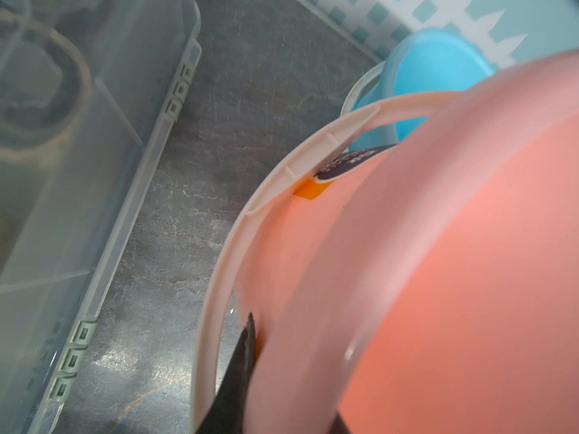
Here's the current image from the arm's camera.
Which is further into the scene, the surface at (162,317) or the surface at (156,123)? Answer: The surface at (162,317)
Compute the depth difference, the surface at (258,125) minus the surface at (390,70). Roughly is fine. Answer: Approx. 13 centimetres
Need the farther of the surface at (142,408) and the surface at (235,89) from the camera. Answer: The surface at (235,89)
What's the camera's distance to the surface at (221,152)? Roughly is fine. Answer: Approx. 36 centimetres
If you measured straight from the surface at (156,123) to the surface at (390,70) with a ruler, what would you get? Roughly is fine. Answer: Approx. 24 centimetres
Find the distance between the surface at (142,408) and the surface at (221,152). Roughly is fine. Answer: Approx. 33 centimetres
